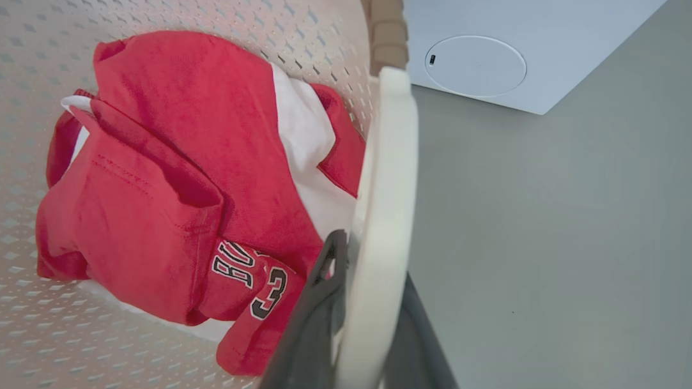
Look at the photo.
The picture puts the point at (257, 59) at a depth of 173mm.
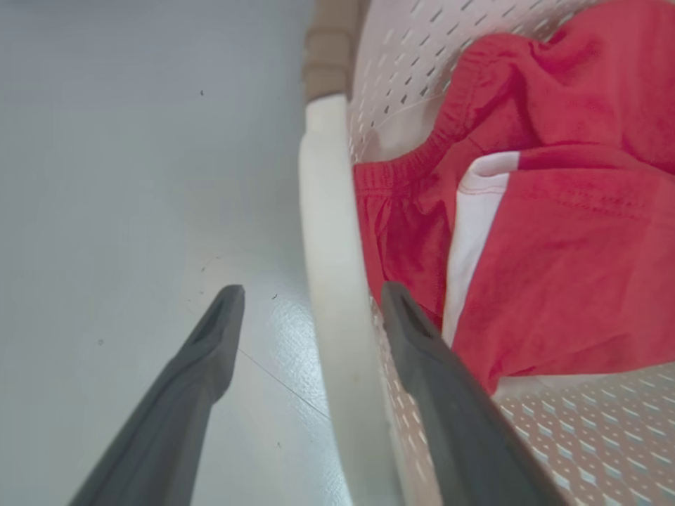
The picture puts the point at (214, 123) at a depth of 227mm.
